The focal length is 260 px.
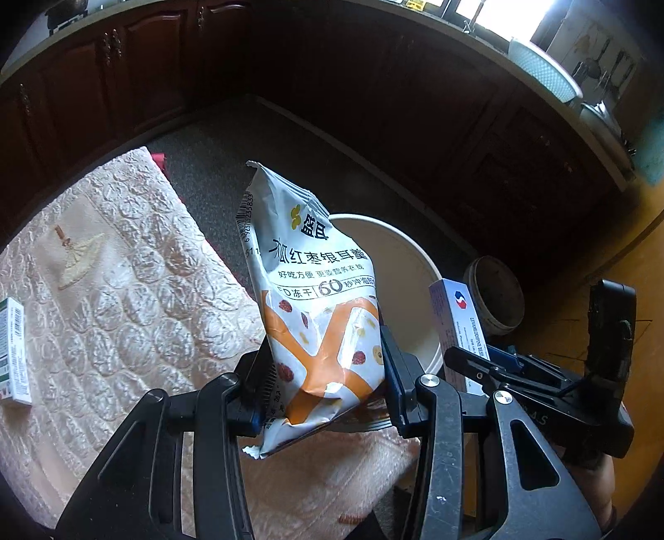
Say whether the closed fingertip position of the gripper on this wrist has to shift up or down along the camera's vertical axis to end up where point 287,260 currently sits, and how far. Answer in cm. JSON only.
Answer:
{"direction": "up", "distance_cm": 3.9}

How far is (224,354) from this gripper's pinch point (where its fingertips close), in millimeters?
72

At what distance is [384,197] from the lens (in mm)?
1087

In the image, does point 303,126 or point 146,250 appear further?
point 303,126

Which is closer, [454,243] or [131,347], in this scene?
[131,347]

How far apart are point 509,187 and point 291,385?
1013 mm

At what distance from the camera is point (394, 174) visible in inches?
42.20

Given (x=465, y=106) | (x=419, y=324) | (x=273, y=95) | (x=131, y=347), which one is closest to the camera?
(x=131, y=347)

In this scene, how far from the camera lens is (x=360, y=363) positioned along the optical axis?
80 mm

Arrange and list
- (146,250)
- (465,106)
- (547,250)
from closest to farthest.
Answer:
(146,250), (465,106), (547,250)

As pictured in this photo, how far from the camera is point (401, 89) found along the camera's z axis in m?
0.773

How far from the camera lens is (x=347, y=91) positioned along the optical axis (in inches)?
36.11

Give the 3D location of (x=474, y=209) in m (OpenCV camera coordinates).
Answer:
(0.595, -0.256, 0.902)

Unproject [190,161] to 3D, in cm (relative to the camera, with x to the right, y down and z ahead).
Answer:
(-61.0, -48.9, 93.5)

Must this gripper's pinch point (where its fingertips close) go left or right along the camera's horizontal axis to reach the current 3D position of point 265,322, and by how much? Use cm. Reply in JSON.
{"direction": "left", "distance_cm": 2.0}

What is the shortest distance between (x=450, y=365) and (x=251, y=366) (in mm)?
158

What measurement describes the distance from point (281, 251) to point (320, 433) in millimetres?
102

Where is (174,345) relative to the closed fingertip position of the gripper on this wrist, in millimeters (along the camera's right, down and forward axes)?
(-107, 16, 21)

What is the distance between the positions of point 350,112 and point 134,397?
1.201m

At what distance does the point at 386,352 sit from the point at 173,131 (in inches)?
57.57

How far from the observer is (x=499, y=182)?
0.757m

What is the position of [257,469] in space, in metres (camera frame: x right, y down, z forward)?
(-0.041, 0.112, 0.110)

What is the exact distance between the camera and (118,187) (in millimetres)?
203

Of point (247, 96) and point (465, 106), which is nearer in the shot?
point (465, 106)

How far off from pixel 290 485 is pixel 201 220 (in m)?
0.884

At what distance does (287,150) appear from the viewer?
43.33 inches

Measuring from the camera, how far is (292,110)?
3.845 ft
